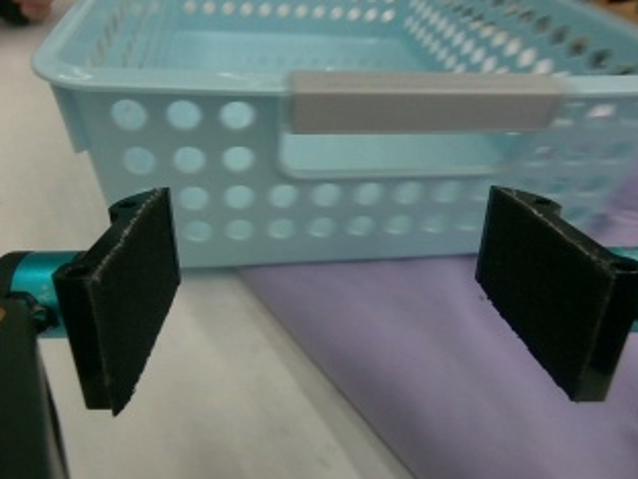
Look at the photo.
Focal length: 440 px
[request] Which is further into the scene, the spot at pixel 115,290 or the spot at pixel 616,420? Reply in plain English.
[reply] The spot at pixel 616,420 is more distant.
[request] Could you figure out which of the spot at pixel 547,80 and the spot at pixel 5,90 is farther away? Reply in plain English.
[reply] The spot at pixel 5,90 is the farther one.
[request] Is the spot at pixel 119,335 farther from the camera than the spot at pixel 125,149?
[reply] no
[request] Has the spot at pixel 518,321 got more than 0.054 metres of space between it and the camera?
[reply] yes
